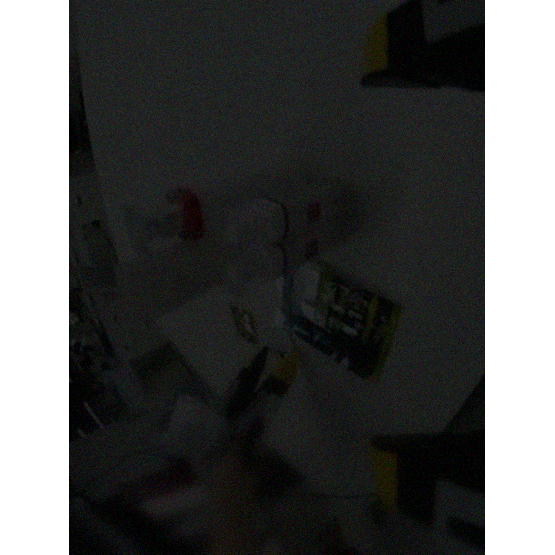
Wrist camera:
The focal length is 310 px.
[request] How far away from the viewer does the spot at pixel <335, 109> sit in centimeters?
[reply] about 22.2 centimeters
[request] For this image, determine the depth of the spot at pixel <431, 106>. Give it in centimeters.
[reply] about 16.6 centimeters
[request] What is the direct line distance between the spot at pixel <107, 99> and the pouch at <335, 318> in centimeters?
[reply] about 74.6 centimeters
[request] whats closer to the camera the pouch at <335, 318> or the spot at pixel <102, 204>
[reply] the pouch at <335, 318>
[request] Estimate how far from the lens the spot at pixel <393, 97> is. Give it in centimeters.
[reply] about 18.2 centimeters
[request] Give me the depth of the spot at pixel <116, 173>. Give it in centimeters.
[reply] about 73.4 centimeters
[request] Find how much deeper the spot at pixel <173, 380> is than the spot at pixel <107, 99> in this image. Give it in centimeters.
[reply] about 299.6 centimeters
